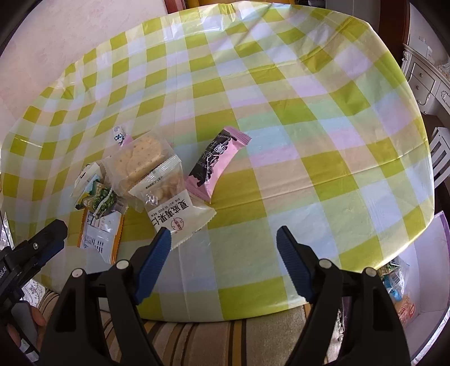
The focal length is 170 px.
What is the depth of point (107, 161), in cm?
17.1
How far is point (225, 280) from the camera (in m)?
0.135
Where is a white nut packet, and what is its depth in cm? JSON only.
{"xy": [164, 196], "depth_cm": 16.5}
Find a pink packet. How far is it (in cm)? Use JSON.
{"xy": [200, 182], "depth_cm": 16.9}
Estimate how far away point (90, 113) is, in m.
0.333
